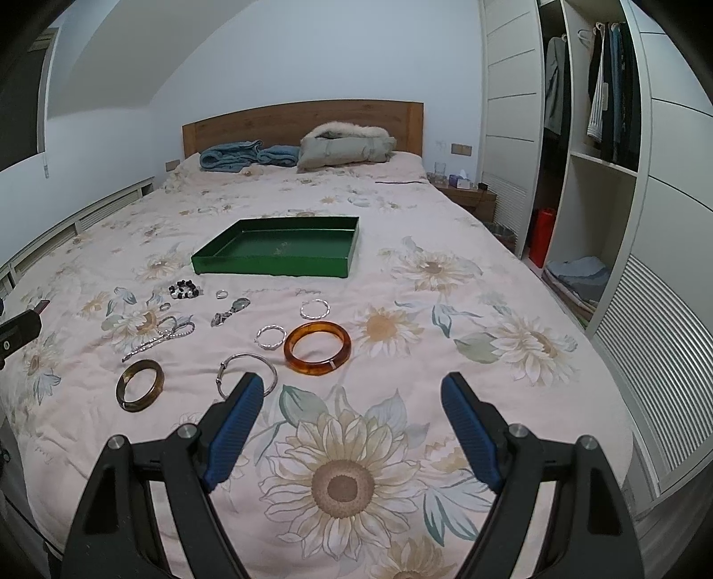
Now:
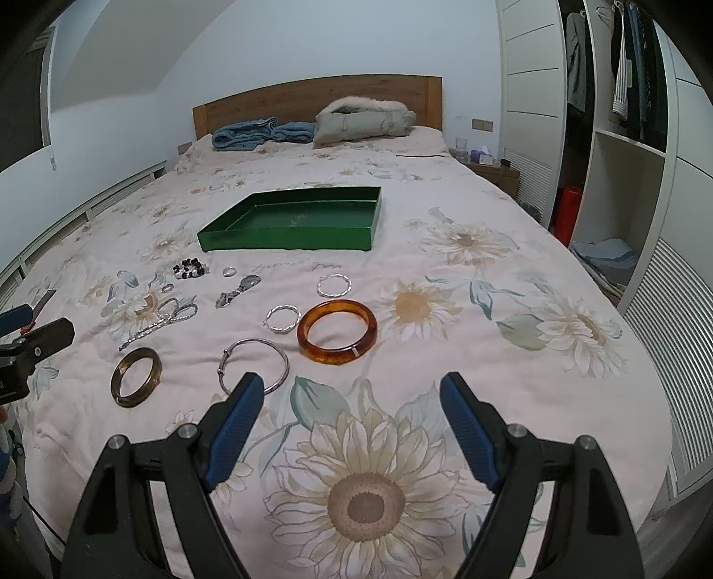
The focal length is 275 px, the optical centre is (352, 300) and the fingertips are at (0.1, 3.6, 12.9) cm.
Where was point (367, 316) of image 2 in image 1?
[342, 336]
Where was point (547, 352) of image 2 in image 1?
[499, 364]
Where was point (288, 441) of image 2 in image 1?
[278, 435]
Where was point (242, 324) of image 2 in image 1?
[235, 341]
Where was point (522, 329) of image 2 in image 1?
[478, 346]
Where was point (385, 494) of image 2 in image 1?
[357, 476]
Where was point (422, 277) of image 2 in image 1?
[391, 302]
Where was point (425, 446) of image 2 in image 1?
[389, 440]
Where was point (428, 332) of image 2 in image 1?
[394, 349]
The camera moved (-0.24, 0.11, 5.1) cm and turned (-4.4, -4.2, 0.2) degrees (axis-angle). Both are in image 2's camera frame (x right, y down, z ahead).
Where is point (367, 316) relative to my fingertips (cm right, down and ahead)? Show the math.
In image 1: (342, 336)
Lens distortion: small
With the camera's turn undone = (342, 336) rotated by (4.4, 4.2, -0.2) degrees = (362, 315)
Parallax in x = 362 - 367 = -5 px, too small to triangulate
Depth ≈ 26.6 cm
Right of the camera = (x - centre x) · depth / focal length = (367 - 352) · 26.6 / 275 = 1.5 cm
Down from the camera = (y - centre y) · depth / focal length = (316 - 300) · 26.6 / 275 = 1.5 cm
From the fingertips = (right, down, depth) - fingertips = (1.5, 1.5, 26.6) - (0.1, 3.6, 12.9) = (1.4, -2.1, 13.7) cm
Would the fingertips close on that exact spot? no
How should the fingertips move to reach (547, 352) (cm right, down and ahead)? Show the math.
In image 1: (499, 364)
Lens distortion: too large to triangulate
Depth ≈ 20.8 cm
Right of the camera ≈ 18.5 cm
Down from the camera ≈ 5.0 cm
From the fingertips = (right, down, depth) - fingertips = (18.5, 5.0, 20.8) - (0.1, 3.6, 12.9) = (18.4, 1.4, 7.9) cm
Would the fingertips close on that exact spot? no
